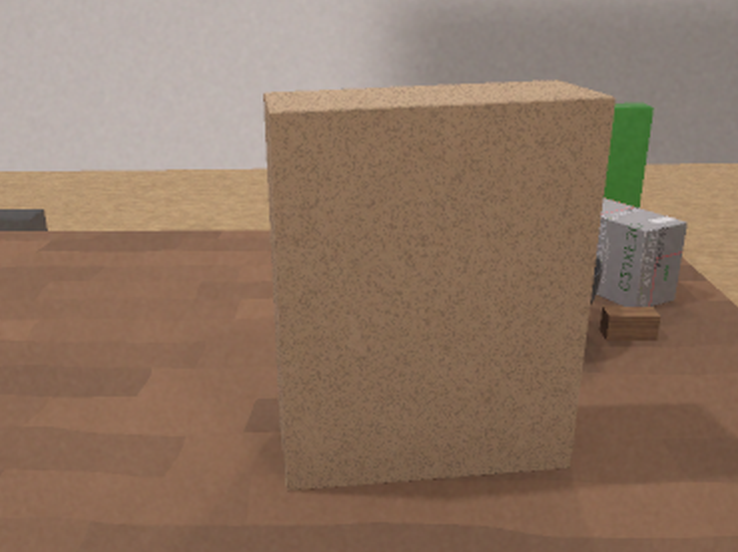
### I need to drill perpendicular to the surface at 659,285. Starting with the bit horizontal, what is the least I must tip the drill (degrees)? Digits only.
0

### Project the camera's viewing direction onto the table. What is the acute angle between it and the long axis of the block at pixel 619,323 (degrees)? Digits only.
90

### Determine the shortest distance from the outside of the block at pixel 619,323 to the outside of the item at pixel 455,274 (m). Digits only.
0.140

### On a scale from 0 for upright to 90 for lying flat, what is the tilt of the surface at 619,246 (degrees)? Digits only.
0

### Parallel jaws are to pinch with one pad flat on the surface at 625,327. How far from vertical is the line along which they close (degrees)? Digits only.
89

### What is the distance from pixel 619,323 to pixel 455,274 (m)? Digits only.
0.278

